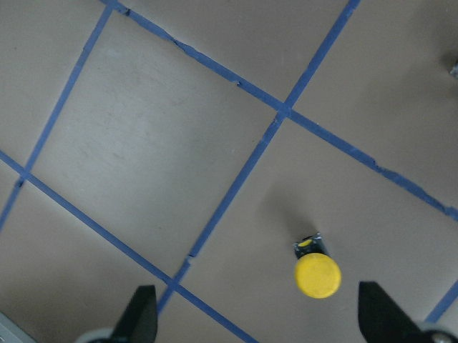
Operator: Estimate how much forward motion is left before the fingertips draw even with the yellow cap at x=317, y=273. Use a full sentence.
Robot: The fingertips would draw even with the yellow cap at x=317, y=273 after a forward move of 0.117 m.
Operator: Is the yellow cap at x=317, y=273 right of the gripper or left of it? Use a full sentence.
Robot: Aligning the TCP with the yellow cap at x=317, y=273 requires a shift to the right.
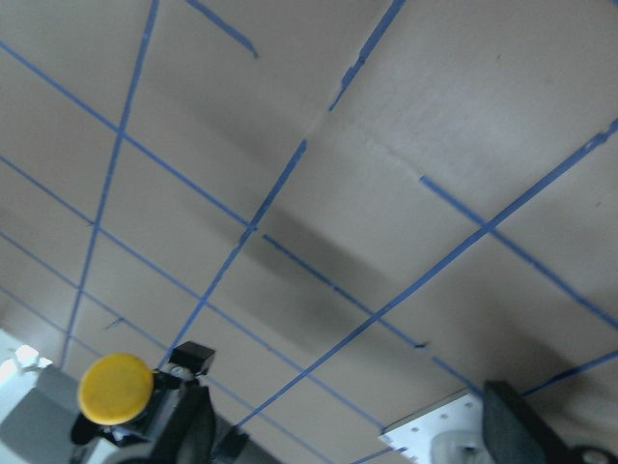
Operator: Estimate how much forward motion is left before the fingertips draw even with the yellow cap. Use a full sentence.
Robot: The fingertips would draw even with the yellow cap after a forward move of 0.184 m.
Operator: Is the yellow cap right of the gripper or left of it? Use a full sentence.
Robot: Aligning the TCP with the yellow cap requires a shift to the left.
